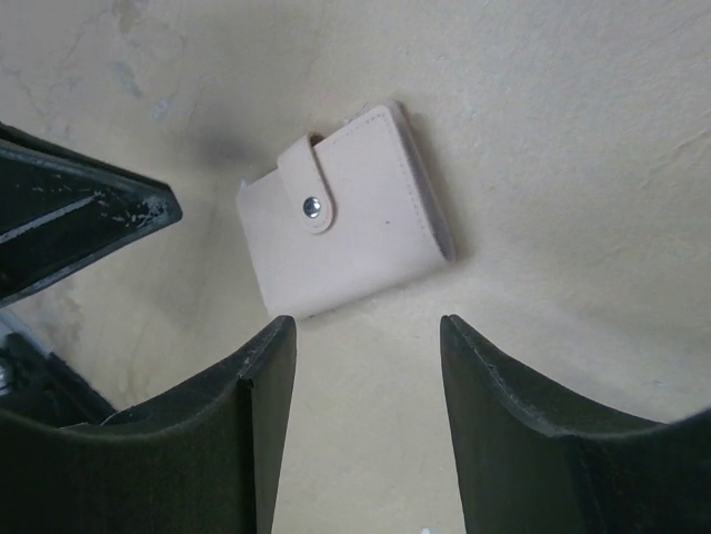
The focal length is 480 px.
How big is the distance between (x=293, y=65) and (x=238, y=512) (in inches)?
8.48

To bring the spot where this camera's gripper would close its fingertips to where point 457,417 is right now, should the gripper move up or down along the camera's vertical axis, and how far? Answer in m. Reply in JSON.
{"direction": "down", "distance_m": 0.020}

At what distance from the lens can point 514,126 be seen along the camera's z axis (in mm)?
188

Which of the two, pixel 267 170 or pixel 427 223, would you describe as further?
pixel 267 170

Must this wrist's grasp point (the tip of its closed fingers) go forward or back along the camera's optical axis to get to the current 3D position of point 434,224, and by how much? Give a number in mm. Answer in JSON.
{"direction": "forward", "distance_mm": 50}

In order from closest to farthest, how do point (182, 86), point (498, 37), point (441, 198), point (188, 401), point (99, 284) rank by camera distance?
point (188, 401) < point (498, 37) < point (441, 198) < point (182, 86) < point (99, 284)

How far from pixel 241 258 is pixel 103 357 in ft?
0.64

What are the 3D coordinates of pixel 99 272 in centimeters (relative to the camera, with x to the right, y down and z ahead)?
(-20.0, 0.4, 38.2)

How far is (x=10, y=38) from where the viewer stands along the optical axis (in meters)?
0.40

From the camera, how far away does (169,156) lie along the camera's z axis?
31.1cm

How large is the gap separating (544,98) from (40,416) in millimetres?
447

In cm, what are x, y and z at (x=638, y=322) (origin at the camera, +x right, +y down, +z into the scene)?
(10.4, 2.0, 17.3)

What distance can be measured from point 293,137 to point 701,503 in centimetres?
23.9

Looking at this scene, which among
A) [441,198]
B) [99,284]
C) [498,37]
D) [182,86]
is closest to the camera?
[498,37]

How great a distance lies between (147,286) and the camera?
34.8cm

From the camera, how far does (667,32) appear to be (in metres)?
0.16

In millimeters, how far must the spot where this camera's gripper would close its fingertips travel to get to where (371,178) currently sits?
79

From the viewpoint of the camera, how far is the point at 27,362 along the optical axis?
45.5cm

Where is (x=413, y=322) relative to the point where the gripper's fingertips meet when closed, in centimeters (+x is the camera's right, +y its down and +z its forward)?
(2.4, 0.8, 7.8)

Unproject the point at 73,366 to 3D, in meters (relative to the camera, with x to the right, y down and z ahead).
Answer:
(-0.250, 0.088, 0.433)

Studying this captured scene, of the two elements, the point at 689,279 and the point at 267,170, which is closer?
the point at 689,279

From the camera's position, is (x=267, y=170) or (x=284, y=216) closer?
(x=284, y=216)

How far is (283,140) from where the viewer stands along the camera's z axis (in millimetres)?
256

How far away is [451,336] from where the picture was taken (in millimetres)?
127

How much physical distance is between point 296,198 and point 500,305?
0.343 ft

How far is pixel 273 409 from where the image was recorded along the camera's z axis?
0.12 metres

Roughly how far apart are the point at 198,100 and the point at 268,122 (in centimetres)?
5.8
